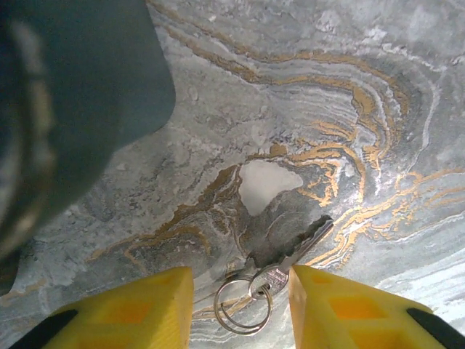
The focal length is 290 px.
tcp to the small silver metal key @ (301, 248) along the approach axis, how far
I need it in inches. 0.6 in.
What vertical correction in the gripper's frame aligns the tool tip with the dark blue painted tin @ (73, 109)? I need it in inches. It's 2.0 in up in the gripper's frame.
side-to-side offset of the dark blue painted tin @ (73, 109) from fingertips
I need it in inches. 2.0 in to the left, approximately.
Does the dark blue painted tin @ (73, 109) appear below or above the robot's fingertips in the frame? The dark blue painted tin @ (73, 109) appears above the robot's fingertips in the frame.
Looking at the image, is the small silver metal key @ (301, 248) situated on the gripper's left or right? Confirmed: right.
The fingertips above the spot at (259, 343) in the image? Yes.
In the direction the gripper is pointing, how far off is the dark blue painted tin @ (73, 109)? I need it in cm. 1.8 cm in the pointing direction.
